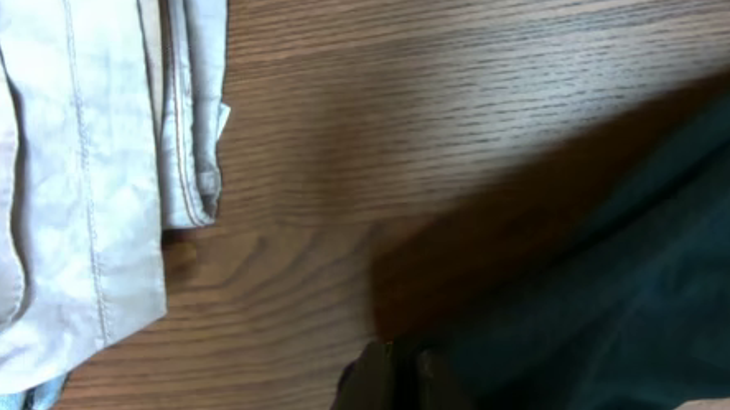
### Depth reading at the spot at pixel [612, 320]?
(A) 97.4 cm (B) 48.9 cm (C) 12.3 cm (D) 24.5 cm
D

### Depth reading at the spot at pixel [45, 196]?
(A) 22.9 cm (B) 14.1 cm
A

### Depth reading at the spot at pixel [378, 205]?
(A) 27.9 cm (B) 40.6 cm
A

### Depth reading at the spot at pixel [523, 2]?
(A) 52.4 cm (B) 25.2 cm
B

